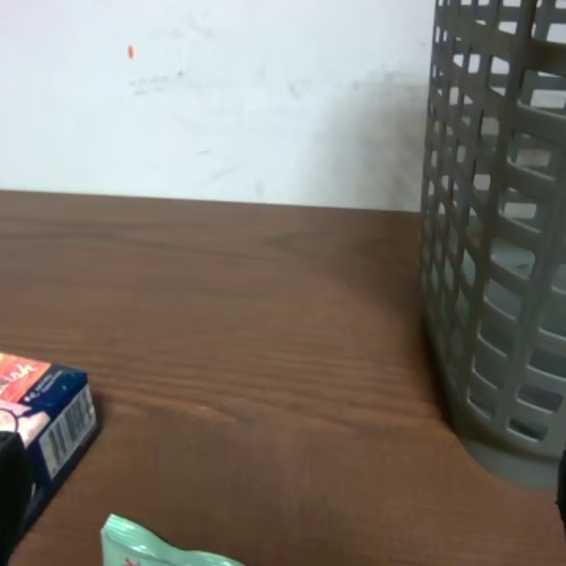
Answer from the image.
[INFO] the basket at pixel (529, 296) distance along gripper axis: 0.122 m.
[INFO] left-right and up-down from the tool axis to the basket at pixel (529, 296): Right 0.112 m, down 0.029 m.
